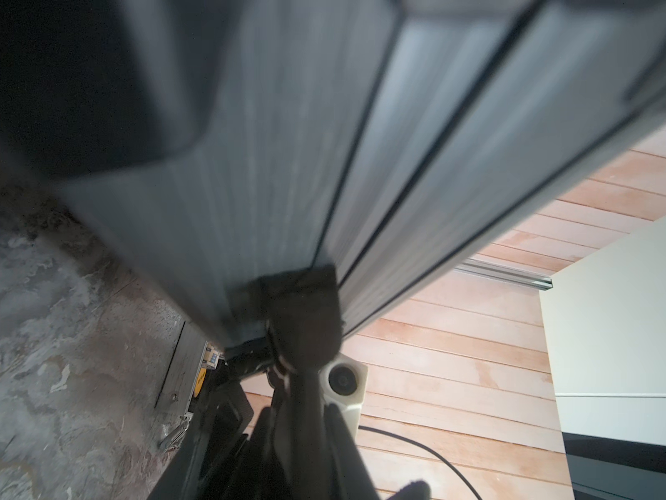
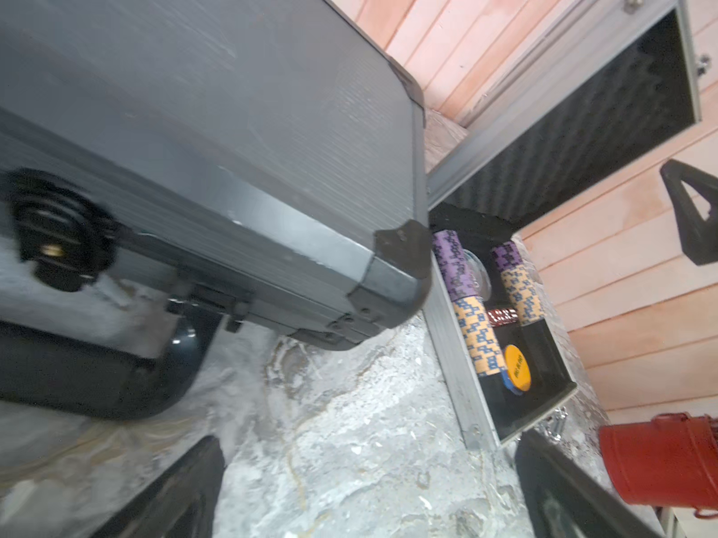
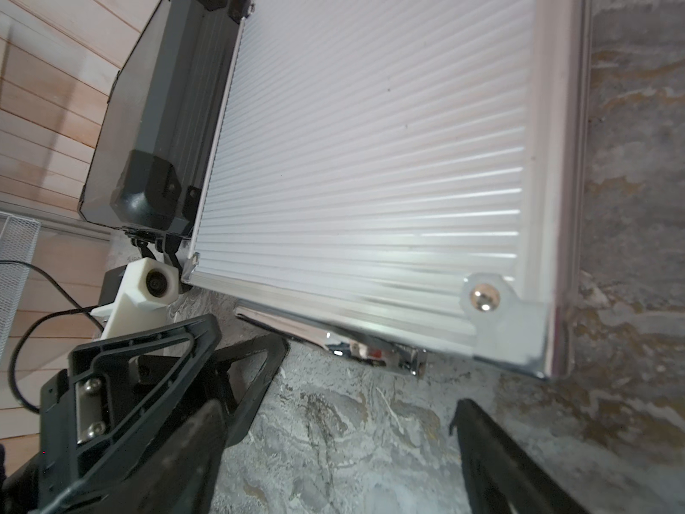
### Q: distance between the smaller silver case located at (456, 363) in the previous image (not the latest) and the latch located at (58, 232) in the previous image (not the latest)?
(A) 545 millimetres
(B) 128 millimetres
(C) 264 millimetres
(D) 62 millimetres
C

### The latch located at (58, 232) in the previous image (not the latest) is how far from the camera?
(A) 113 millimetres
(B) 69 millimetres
A

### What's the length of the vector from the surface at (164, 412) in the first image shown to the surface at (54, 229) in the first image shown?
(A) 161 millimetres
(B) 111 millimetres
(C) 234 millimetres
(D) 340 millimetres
C

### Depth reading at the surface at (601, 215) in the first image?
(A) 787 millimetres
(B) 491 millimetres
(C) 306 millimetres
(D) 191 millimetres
A

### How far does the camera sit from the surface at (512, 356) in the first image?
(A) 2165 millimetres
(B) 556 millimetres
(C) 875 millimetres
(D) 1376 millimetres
C

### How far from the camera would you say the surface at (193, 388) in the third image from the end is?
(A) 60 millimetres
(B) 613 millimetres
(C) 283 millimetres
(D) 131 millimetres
C

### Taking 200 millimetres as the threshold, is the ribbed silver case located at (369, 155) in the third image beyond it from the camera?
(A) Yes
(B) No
B

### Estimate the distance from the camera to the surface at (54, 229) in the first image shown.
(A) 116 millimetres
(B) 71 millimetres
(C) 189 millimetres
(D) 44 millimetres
A

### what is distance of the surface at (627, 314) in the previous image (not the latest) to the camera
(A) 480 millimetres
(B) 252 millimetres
A

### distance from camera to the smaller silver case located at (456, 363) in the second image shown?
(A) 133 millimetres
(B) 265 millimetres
B

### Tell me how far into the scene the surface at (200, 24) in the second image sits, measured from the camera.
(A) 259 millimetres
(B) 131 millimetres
B

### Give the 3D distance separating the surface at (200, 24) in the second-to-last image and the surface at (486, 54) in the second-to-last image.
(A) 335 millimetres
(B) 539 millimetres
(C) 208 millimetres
B

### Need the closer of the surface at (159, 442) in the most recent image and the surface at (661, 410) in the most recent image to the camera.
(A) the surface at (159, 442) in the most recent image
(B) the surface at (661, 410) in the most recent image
B

